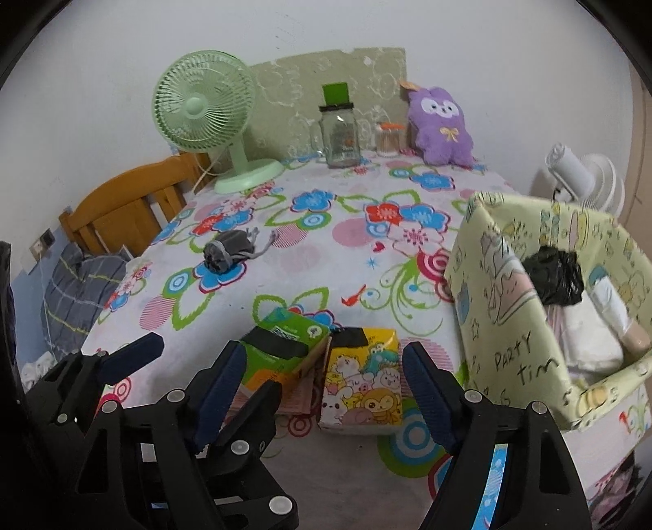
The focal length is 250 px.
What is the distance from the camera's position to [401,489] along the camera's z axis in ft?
0.356

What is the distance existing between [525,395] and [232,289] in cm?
27.2

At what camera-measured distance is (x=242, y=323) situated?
0.749 ft

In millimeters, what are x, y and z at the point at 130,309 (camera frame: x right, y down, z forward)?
(-266, 41, 269)

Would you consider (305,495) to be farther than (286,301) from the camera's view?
No

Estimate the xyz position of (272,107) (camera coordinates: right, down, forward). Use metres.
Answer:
(-0.130, -0.435, 0.519)

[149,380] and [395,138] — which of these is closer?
[149,380]

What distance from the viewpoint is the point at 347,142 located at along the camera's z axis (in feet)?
1.474

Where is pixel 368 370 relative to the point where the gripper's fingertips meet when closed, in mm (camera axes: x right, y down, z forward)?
(27, 21, 21)

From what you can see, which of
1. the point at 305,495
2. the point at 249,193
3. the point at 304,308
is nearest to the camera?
the point at 305,495

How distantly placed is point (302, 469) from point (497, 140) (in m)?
0.813

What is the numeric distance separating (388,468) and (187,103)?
548 millimetres

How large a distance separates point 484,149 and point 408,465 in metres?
0.751

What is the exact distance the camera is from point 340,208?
35.9 cm

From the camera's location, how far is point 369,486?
0.114 metres

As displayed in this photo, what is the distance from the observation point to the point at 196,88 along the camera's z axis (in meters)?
0.300

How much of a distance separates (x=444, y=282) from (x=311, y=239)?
166 mm

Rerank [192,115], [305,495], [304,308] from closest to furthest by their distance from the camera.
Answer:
[305,495] → [304,308] → [192,115]

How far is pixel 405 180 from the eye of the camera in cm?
40.9

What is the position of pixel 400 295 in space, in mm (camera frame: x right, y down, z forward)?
(70, 14, 223)

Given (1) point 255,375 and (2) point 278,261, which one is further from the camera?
(2) point 278,261

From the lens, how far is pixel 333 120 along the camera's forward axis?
42.3cm

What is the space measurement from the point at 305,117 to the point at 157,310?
548 millimetres

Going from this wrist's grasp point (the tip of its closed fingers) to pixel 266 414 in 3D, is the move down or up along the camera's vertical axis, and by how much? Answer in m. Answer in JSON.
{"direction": "down", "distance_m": 0.020}

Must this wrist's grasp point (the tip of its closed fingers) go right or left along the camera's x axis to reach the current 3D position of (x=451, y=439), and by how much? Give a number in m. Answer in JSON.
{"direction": "right", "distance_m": 0.036}

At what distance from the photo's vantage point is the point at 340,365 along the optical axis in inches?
6.21

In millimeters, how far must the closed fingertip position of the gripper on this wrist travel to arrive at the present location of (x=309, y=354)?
41
